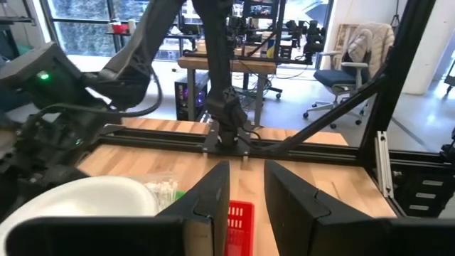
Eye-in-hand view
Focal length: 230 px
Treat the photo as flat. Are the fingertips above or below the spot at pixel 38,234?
Above
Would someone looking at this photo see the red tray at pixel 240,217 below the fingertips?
Yes
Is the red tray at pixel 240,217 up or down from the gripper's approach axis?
Down
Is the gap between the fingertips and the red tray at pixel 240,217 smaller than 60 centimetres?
Yes
